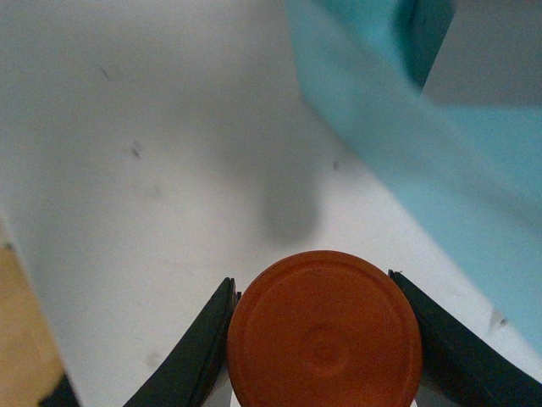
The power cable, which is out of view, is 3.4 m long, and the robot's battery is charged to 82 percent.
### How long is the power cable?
3.4 m

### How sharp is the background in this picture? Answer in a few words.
Blurry and out of focus

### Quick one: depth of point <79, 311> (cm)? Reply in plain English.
Point <79, 311> appears at a camera distance of 21.1 cm.

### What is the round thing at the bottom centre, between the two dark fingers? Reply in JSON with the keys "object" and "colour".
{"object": "round disc-shaped lid or cap", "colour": "reddish-brown"}

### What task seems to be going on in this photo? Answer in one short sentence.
A gripper is holding a round, reddish-brown object above a white surface.

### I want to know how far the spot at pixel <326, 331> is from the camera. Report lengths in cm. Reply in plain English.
From the viewpoint of this photo, the spot at pixel <326, 331> is 7.5 cm away.

